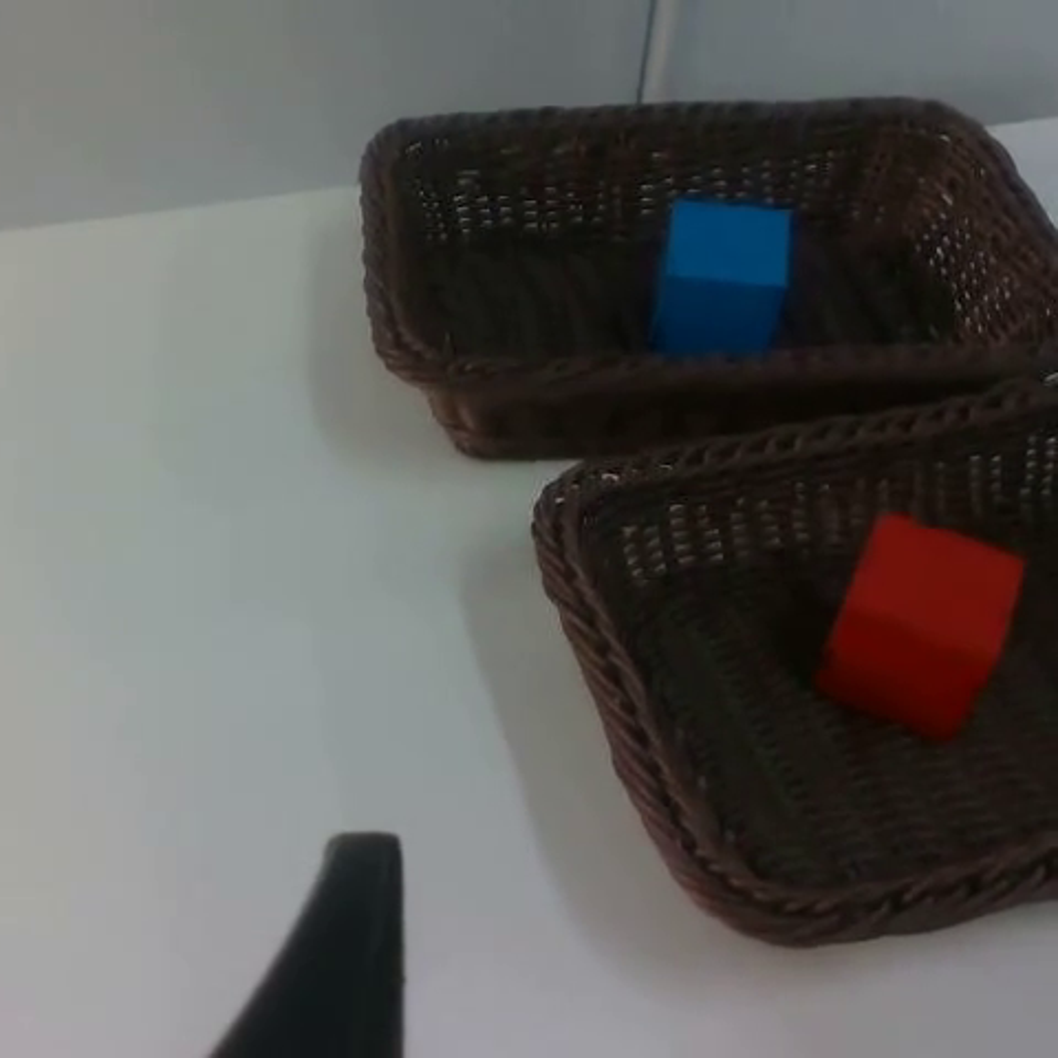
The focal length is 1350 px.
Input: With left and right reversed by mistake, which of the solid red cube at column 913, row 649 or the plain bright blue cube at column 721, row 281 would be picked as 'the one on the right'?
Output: the plain bright blue cube
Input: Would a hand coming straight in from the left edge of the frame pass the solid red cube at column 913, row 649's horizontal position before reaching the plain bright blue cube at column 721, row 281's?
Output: no
